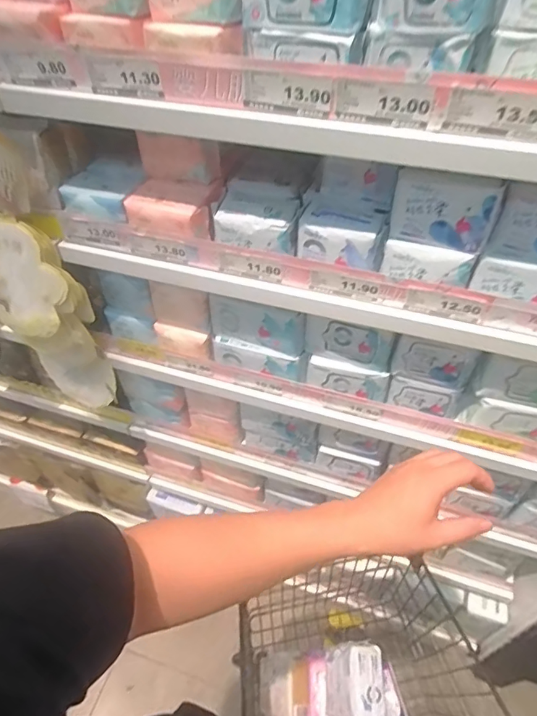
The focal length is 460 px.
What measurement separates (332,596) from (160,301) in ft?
2.44

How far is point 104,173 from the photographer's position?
720 mm

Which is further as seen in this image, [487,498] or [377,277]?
[487,498]

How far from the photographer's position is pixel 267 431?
0.97 metres

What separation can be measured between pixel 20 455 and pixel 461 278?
1.74 meters

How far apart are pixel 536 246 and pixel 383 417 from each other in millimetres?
371

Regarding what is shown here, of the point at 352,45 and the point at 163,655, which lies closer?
the point at 352,45

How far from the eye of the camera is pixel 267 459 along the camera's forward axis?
1054 mm

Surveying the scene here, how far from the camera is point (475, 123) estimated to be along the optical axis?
408mm

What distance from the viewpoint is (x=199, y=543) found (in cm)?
43.8

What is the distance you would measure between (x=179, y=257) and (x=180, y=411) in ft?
1.55

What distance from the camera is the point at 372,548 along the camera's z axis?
44.4 centimetres

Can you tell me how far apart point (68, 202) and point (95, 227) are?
0.06m

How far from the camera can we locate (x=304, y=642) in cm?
106.5

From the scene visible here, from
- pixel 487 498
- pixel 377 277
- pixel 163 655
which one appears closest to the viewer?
pixel 377 277

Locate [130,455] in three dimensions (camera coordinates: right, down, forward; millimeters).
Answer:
(-395, 273, 1350)

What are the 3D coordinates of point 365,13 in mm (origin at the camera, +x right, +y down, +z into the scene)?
(91, -323, 404)

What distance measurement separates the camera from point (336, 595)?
1061 millimetres

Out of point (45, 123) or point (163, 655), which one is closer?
point (45, 123)

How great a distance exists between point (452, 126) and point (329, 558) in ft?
1.39

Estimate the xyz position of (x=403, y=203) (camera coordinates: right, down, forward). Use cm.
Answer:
(15.6, -17.9, 51.7)

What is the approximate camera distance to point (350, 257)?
0.58 meters

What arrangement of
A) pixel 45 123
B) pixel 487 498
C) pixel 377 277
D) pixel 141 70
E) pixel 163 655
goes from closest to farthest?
pixel 141 70 → pixel 377 277 → pixel 45 123 → pixel 487 498 → pixel 163 655
